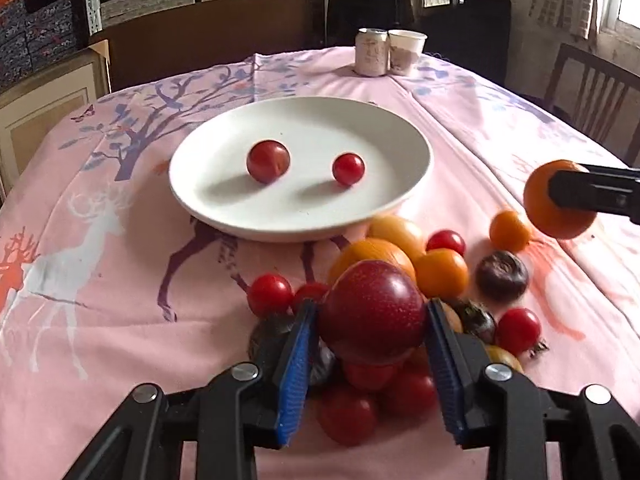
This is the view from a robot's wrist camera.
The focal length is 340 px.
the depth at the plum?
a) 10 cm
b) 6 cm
a
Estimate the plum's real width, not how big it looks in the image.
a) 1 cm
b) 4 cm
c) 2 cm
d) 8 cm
b
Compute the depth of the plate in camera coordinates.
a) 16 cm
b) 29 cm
b
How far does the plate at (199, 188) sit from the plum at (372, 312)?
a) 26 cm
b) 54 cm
a
